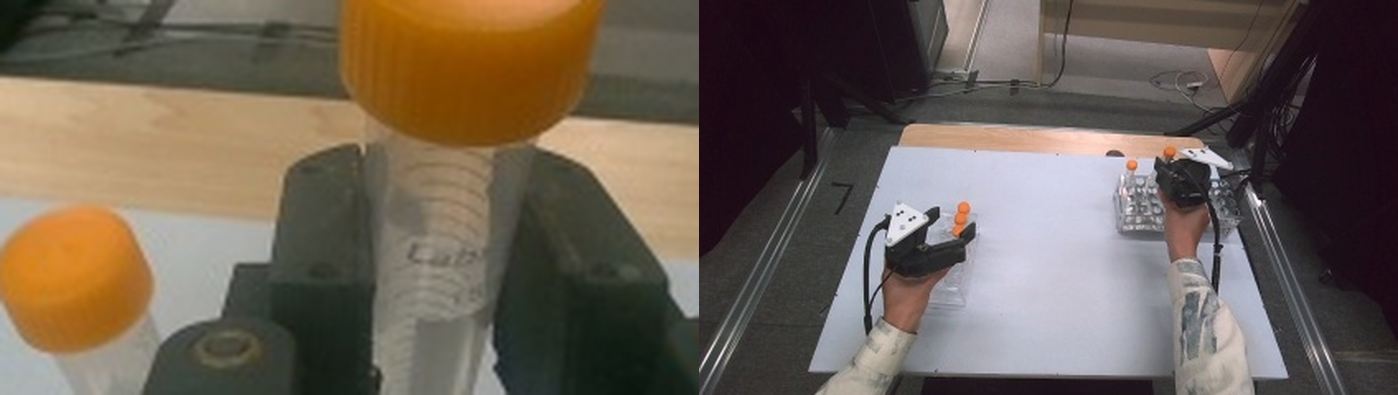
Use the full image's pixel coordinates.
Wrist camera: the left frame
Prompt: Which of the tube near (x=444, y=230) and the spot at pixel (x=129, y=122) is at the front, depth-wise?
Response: The tube near (x=444, y=230).

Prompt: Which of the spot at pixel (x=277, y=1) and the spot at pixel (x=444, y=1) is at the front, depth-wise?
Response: The spot at pixel (x=444, y=1).

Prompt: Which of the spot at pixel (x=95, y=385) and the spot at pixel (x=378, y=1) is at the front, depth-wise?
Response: The spot at pixel (x=378, y=1).

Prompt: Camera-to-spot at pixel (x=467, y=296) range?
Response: About 3.4 inches.

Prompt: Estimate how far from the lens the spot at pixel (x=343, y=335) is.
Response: Estimated at 3.0 inches.

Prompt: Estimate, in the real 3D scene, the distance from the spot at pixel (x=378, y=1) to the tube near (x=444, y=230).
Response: 1.0 inches or so.

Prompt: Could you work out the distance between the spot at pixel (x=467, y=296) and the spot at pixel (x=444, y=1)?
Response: approx 1.4 inches

